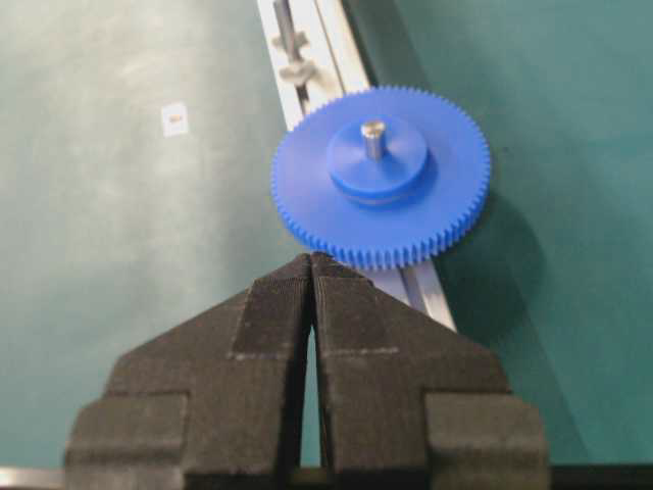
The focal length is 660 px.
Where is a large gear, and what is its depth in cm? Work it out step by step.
Pixel: (389, 211)
Opposite edges: (283, 221), (482, 136)
Apparent size = sqrt((482 - 283)^2 + (221 - 136)^2) = 216 px
Actual size: about 11.9 cm
Depth = focal length * actual size / apparent size = 660 * 11.9 / 216 = 36.4 cm
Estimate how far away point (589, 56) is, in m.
0.455
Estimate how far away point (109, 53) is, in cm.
54.1
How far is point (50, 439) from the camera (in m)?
0.367
